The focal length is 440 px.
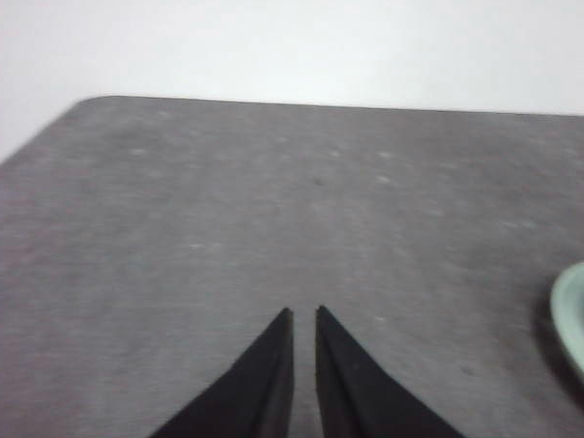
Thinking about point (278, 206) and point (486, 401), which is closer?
point (486, 401)

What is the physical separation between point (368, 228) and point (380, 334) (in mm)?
132

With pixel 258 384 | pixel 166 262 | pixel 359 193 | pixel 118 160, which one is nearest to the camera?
pixel 258 384

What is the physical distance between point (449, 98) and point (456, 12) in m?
0.131

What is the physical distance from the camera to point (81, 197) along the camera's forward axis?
0.432 metres

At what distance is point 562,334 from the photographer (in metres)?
0.264

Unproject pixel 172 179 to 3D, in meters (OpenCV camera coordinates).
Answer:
(-0.127, -0.042, 0.473)

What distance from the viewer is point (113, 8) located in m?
0.633

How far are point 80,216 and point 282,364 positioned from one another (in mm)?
363

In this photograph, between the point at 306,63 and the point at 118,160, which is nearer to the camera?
the point at 118,160

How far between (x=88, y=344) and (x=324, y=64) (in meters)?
0.547

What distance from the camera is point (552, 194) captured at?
1.587ft

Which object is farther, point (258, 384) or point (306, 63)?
point (306, 63)

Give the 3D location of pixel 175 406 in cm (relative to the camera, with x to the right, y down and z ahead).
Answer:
(-6.3, 10.3, 24.4)

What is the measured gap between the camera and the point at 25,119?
70.9 centimetres

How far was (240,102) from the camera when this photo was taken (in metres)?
0.707

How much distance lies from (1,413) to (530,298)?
0.352m

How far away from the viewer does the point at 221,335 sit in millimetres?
289

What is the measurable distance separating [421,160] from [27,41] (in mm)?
586

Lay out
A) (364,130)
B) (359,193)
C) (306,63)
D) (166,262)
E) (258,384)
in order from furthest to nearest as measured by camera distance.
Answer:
(306,63) > (364,130) > (359,193) > (166,262) > (258,384)

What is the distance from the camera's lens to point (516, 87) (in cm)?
71.8

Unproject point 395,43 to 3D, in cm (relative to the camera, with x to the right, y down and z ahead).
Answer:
(16.0, -27.2, 67.3)

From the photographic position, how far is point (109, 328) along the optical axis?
11.47 inches
